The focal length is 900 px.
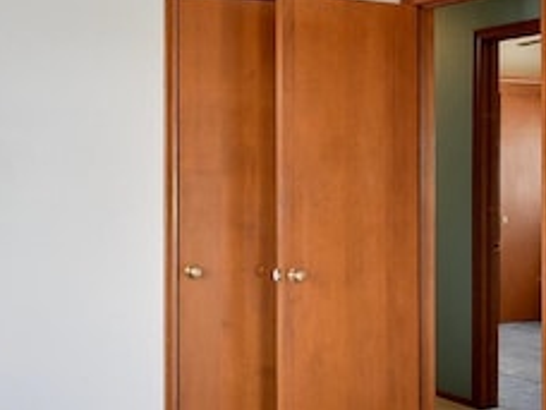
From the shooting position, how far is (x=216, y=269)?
12.4 feet

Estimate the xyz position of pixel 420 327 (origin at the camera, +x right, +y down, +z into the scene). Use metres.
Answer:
(0.64, 0.53, 4.13)

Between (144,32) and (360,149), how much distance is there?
3.34 feet

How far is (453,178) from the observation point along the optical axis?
5.24 meters

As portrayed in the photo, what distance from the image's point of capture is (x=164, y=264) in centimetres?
364

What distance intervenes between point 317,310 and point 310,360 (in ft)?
0.66

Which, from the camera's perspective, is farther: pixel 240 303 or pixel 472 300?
pixel 472 300

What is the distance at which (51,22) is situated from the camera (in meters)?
3.37

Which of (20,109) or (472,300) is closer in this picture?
(20,109)

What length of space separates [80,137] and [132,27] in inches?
19.4

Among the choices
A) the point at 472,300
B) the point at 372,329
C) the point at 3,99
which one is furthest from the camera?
the point at 472,300

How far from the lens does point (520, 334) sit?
7.62m

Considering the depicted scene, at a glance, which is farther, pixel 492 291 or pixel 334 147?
pixel 492 291

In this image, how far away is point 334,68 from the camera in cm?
373

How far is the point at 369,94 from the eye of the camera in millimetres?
3854

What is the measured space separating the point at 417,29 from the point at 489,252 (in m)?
1.64

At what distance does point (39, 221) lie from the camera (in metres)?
3.38

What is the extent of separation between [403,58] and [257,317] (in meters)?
1.29

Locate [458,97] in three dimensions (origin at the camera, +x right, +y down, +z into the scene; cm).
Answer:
(103, -62, 525)

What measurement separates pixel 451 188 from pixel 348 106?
64.5 inches

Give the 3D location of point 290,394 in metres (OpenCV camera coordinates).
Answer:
(0.06, 0.74, 3.64)

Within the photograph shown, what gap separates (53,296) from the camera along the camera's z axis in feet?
11.2

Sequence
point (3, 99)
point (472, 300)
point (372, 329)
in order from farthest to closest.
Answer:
point (472, 300) → point (372, 329) → point (3, 99)
